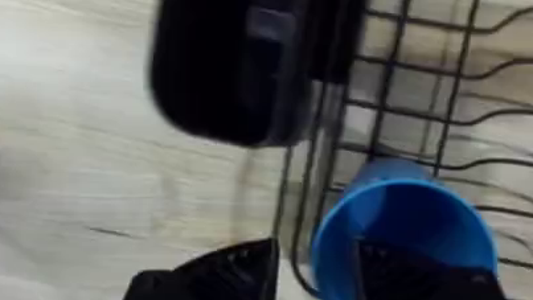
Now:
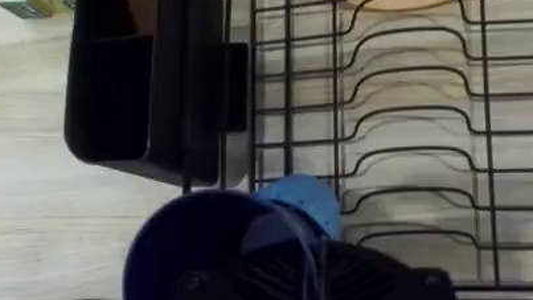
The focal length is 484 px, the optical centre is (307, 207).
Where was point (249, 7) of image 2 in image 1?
out of view
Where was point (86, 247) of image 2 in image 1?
[112, 169]
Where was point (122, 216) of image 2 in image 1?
[162, 142]
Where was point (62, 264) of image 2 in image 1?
[79, 183]
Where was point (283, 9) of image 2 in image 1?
out of view
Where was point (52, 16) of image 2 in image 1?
out of view
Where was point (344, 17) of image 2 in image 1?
out of view
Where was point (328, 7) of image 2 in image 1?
out of view
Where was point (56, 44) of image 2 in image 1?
out of view
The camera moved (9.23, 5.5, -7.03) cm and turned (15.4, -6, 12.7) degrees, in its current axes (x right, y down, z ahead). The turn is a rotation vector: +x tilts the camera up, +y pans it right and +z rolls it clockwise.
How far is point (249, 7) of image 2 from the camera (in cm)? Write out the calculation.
Same point in image 1: out of view, so can't triangulate
Depth by eye ≈ 40.1 cm
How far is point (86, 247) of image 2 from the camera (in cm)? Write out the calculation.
Same point in image 1: (112, 169)
Lens distortion: small
Without the rotation = (112, 169) rotated by (-15.4, 6, -12.7) degrees = (175, 337)
Disparity in y = 337 - 247 = 90 px
Pixels from centre = 337 - 207 = 130 px
Depth = (focal length · move down - pixels from centre · move ahead) / disparity = (484 · 5.5 - 130 · (-7.03)) / 90 = (2662 - (-913.9)) / 90 = 3575.9 / 90 = 39.7 cm
